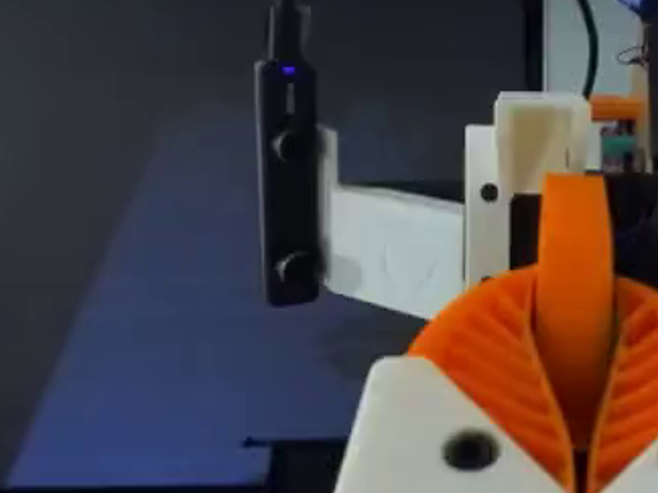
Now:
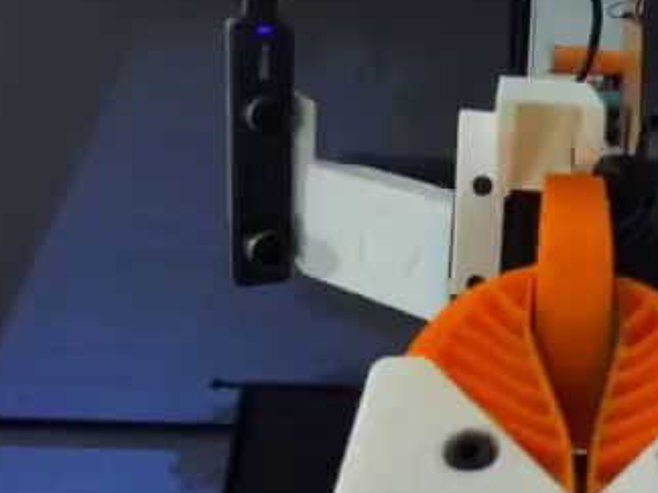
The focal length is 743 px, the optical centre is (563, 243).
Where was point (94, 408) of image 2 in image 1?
[129, 474]
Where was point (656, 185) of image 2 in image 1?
[656, 193]
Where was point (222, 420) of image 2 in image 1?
[254, 482]
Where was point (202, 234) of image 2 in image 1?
[231, 296]
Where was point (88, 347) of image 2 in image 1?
[123, 413]
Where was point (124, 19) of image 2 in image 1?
[154, 94]
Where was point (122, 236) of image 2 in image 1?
[155, 302]
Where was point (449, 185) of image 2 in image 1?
[460, 198]
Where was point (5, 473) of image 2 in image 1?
out of view
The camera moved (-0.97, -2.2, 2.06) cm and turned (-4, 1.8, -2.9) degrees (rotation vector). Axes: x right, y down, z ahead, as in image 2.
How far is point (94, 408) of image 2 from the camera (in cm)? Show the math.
In image 1: (129, 474)
Lens distortion: small
Without the rotation = (129, 474) rotated by (4, -1.8, 2.9) degrees = (95, 399)
Disparity in y = 399 - 408 = -9 px, too small to triangulate
Depth ≈ 215.8 cm
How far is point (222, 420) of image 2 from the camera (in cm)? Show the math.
In image 1: (254, 482)
Lens distortion: small
Without the rotation = (254, 482) rotated by (4, -1.8, 2.9) degrees = (222, 413)
Disparity in y = 413 - 420 = -7 px, too small to triangulate
Depth ≈ 216.0 cm
